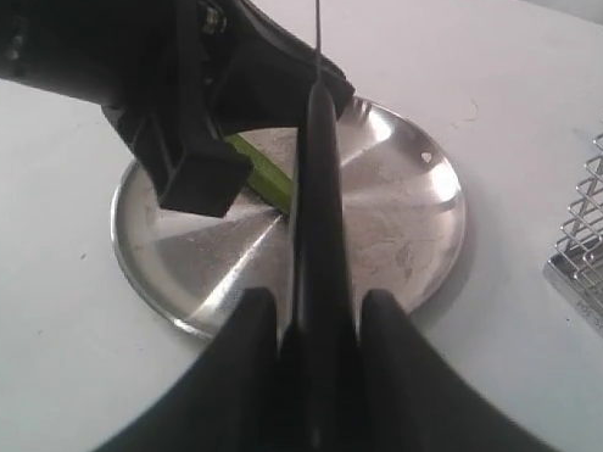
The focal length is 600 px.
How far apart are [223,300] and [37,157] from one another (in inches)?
9.42

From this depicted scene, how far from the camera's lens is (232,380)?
3.32 inches

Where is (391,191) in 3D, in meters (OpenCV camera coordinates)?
(0.075, -0.028, 0.499)

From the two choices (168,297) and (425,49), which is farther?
(425,49)

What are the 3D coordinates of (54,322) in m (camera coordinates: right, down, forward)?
(-0.169, 0.065, 0.424)

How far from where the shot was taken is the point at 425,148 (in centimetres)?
52.1

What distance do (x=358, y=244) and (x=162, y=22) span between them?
0.872 feet

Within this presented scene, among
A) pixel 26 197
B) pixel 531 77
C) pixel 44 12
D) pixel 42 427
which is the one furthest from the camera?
pixel 531 77

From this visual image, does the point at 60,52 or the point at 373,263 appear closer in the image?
the point at 60,52

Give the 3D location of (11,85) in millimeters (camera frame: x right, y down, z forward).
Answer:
(-295, -143, 612)

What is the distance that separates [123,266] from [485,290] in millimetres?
262

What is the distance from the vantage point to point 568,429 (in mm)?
371

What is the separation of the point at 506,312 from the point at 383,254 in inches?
3.73

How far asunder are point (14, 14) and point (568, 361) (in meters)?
0.373

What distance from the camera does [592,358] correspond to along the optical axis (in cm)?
40.2

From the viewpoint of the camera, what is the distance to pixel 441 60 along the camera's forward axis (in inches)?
25.18

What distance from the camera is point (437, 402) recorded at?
0.256ft

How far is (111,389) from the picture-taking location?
390 millimetres

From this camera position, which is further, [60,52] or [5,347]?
[5,347]

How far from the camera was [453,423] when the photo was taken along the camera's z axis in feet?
0.241

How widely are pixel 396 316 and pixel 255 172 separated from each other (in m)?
0.392

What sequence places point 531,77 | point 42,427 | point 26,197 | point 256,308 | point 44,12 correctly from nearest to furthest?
point 256,308 → point 44,12 → point 42,427 → point 26,197 → point 531,77

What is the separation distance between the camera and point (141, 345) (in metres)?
0.411
